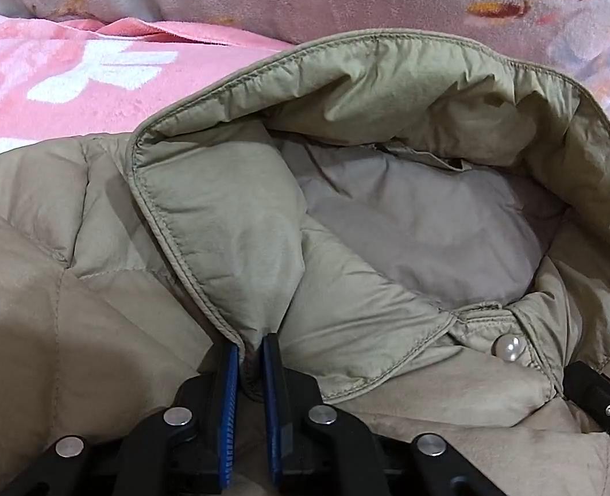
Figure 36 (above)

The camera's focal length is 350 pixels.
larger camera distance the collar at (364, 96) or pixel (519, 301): pixel (519, 301)
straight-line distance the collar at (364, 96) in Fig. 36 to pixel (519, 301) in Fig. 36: 11.1 centimetres
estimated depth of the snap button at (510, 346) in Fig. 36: 12.3 centimetres
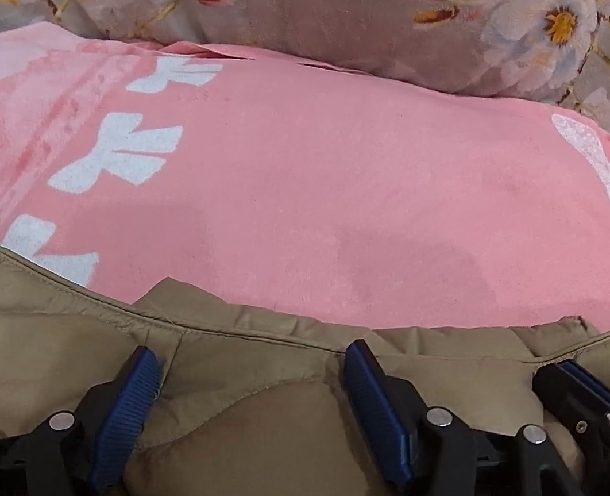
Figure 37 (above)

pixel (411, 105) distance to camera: 34.8 centimetres
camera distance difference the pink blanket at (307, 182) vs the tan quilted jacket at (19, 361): 17.1 centimetres
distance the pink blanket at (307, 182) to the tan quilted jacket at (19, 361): 21.4 centimetres
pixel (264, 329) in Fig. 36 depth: 11.3 centimetres
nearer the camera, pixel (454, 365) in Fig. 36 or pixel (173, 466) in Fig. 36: pixel (173, 466) in Fig. 36
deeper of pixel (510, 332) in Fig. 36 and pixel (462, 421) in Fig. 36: pixel (510, 332) in Fig. 36
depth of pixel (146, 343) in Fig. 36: 9.4 centimetres
